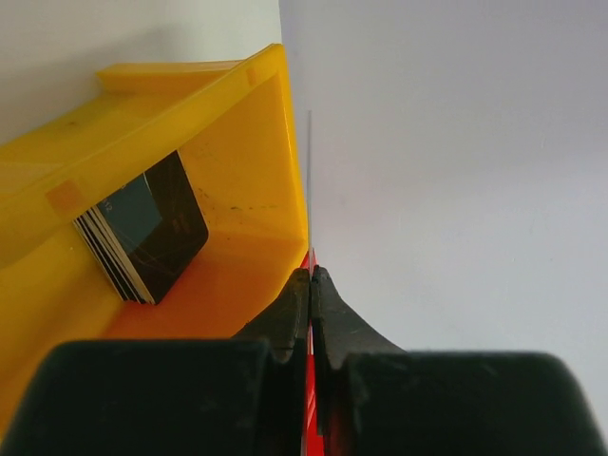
Where along the depth axis is pixel column 40, row 374, counting from the camera? (in centimeters) Reply in plain English. Pixel column 40, row 374 sits 3.3 cm from the camera.
What's the range from the camera to pixel column 131, row 90? (in centimeters) Reply in plain English. Pixel column 131, row 90 lies at roughly 16.2 cm from the camera.
Figure out whether pixel column 370, row 146 or pixel column 19, row 116 is nearer the camera. Reply in plain English. Between pixel column 19, row 116 and pixel column 370, row 146, the one closer to the camera is pixel column 19, row 116.
Does pixel column 315, row 204 or pixel column 505, row 223 sit farther from the camera? Reply in plain English. Checking pixel column 315, row 204 against pixel column 505, row 223, the farther from the camera turns out to be pixel column 315, row 204.
What's the as-the-crow-flies distance from pixel column 40, row 374 to pixel column 478, row 232? (in centimeters) Reply in plain English. Between pixel column 40, row 374 and pixel column 478, row 232, the distance is 39.9 cm.
From this vantage point, how far off is pixel column 478, row 232? (in centimeters) Reply in plain English. The distance from the camera to pixel column 478, row 232 comes out to 37.9 cm.
